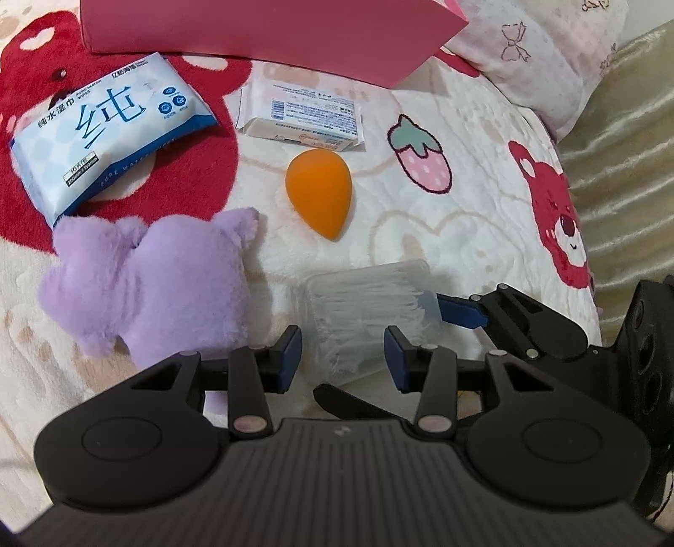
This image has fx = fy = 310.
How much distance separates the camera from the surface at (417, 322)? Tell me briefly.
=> The surface at (417, 322) is at a depth of 17.4cm.
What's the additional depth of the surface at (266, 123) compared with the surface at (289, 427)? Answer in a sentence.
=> Along the optical axis, the surface at (266, 123) lies beyond the surface at (289, 427) by 12.3cm.
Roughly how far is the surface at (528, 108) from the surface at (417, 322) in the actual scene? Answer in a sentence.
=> The real-world distance between the surface at (528, 108) and the surface at (417, 322) is approximately 47.6cm.
